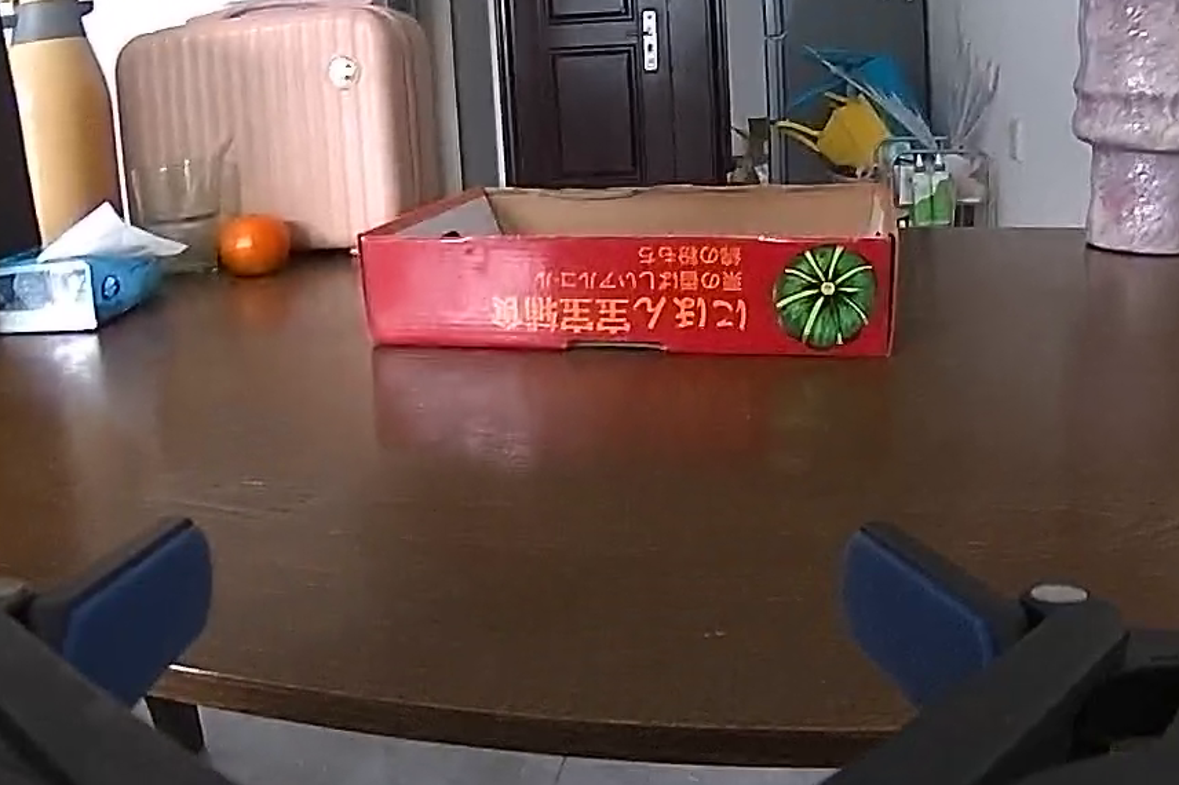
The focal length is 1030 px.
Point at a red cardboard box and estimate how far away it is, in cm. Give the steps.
Pixel: (752, 267)
Endpoints: (360, 268), (894, 268)
Size in pixels = 894 - 360 = 534 px
True size ~ 32.2 cm
Depth = focal length * true size / size in pixels = 1030 * 32.2 / 534 = 62.1 cm
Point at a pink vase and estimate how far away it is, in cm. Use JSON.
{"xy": [1143, 112], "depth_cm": 74.8}
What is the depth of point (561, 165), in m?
5.33
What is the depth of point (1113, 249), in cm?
79.9
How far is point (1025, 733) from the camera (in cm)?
6.5
